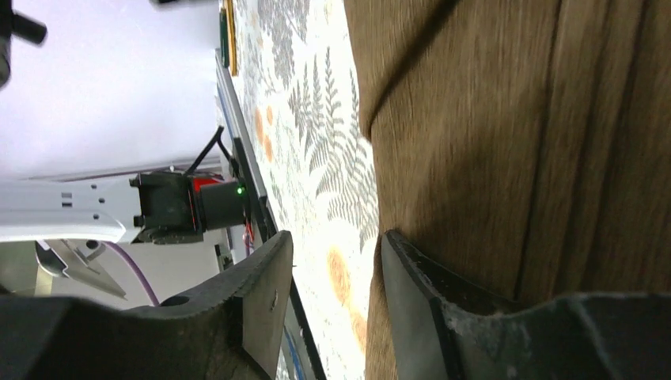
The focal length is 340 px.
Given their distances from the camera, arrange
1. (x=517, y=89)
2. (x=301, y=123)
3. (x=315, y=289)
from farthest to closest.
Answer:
(x=315, y=289) → (x=301, y=123) → (x=517, y=89)

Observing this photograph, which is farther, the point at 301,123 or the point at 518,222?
the point at 301,123

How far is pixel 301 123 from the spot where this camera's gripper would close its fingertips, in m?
0.12

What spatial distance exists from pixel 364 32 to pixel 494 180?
81 millimetres

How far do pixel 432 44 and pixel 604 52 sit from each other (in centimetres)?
5.2

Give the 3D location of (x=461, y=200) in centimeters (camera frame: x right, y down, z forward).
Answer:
(3.9, 0.2, 10.8)

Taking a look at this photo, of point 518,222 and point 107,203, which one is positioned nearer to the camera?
point 518,222

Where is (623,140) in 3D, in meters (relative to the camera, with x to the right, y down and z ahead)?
(0.058, -0.011, 0.069)

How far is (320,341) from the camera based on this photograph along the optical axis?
0.29m

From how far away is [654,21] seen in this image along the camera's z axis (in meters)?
0.06

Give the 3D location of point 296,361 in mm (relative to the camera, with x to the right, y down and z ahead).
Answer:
(-48, 188, 383)

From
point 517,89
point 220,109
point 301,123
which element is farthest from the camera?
point 220,109

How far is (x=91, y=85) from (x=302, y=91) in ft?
1.75

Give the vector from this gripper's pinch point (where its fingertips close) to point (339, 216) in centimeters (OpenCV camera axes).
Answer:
(0.1, -0.4, 6.1)

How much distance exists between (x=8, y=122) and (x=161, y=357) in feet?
2.48

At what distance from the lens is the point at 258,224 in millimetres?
424

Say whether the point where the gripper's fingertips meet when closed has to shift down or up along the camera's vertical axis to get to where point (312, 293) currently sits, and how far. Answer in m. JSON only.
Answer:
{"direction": "down", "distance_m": 0.066}

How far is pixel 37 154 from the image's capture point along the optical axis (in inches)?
24.86

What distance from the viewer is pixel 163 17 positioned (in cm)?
53.2

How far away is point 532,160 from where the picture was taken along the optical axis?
8.6cm

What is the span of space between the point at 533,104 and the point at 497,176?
21 mm

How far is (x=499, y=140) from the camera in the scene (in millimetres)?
93

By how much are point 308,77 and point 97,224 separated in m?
0.28

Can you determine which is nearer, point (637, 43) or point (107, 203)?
point (637, 43)

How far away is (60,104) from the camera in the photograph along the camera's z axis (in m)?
0.58

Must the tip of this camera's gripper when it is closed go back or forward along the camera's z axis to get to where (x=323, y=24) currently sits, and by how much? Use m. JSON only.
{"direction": "forward", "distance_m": 0.038}

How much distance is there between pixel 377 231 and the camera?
6.66 inches
